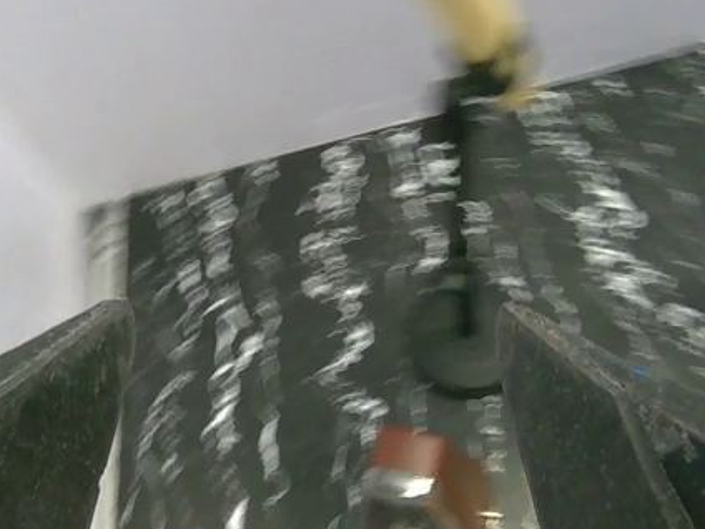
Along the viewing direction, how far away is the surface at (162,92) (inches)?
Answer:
26.5 inches
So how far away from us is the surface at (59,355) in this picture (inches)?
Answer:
4.2 inches
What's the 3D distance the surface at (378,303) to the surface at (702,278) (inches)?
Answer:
11.5 inches
